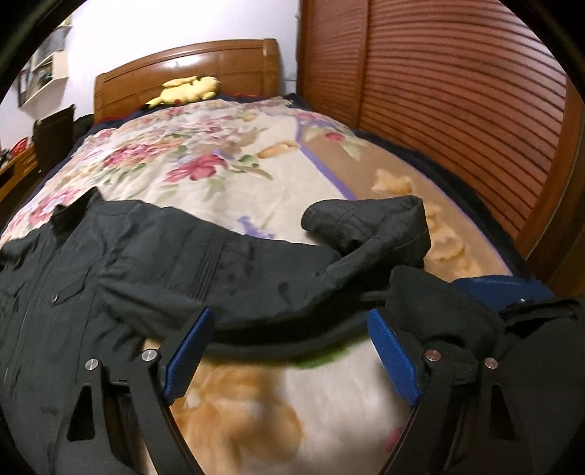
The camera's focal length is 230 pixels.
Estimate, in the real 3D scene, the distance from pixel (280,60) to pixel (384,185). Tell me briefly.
Somewhere around 162.7 cm.
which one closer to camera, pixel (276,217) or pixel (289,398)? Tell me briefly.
Should be pixel (289,398).
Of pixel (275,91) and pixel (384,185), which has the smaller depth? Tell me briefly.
That would be pixel (384,185).
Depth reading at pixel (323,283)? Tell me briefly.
I'd estimate 18.1 cm.
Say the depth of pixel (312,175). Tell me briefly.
It's 44.5 cm away.
